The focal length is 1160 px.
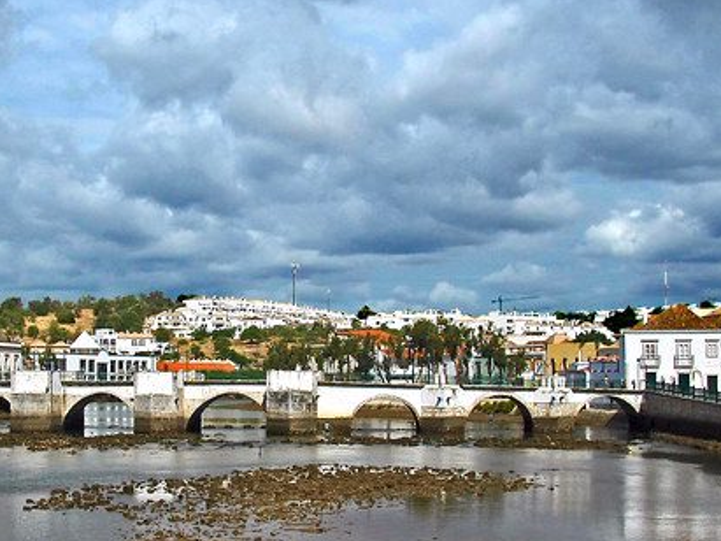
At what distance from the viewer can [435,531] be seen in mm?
32424

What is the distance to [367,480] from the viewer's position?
45883 millimetres

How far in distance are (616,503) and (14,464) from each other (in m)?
28.4

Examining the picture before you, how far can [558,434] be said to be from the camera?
77529 mm

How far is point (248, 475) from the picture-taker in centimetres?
4787

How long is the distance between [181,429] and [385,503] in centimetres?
4118

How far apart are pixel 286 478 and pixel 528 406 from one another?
121 ft

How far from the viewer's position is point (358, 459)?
5786 centimetres

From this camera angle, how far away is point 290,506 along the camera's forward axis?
3734 centimetres

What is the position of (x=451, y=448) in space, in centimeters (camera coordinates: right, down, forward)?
(514, 1028, 6716)

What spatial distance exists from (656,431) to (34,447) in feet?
132

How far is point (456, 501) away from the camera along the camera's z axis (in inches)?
1570

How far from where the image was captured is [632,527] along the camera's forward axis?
33843mm

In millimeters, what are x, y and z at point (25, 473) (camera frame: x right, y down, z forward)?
(-14585, 8833, 49312)

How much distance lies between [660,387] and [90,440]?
37516 millimetres

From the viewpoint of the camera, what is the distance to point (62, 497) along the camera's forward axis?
3889 cm

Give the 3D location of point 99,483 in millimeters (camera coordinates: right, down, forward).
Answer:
(-10335, 8435, 44980)
